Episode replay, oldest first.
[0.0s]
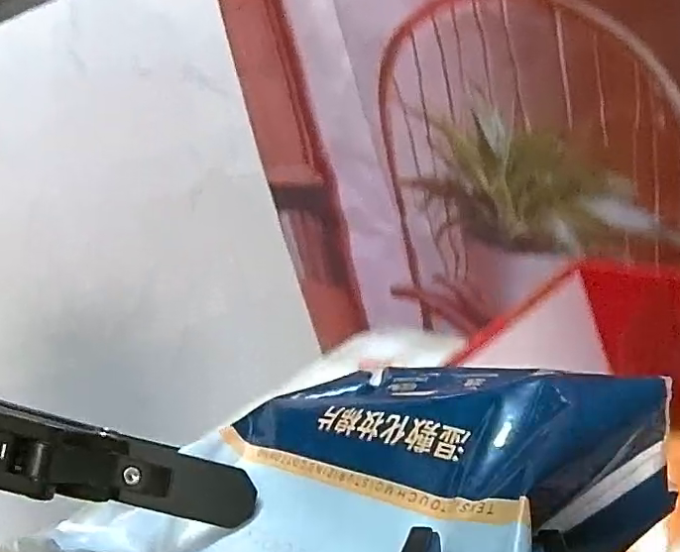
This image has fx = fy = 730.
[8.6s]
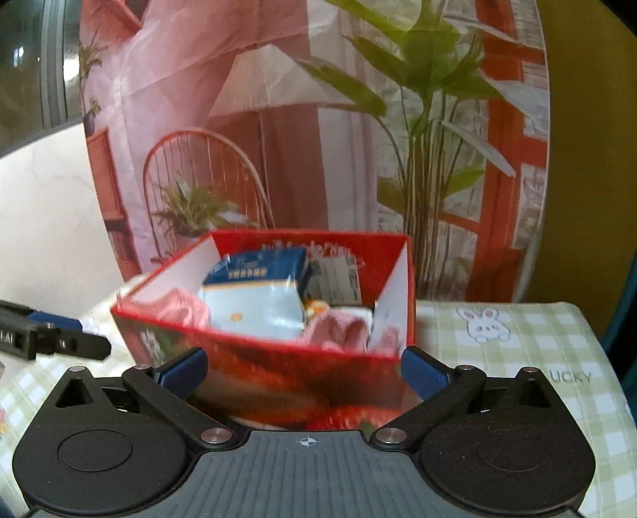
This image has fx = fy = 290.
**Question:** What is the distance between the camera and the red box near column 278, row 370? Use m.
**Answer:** around 0.23 metres

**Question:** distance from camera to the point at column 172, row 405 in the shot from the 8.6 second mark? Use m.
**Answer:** around 0.07 metres

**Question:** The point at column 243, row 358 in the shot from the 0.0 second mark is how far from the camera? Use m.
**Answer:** around 1.32 metres

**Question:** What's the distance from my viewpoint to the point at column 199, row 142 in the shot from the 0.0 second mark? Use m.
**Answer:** around 1.22 metres

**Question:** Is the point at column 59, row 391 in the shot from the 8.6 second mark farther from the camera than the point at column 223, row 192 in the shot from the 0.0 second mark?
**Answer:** nope

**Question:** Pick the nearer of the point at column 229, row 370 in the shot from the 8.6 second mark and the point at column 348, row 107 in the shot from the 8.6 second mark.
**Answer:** the point at column 229, row 370 in the shot from the 8.6 second mark

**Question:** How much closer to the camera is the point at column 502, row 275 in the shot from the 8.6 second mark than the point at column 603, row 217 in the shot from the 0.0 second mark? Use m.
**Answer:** 0.14 metres

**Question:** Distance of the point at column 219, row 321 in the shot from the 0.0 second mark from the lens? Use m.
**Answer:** around 1.30 metres

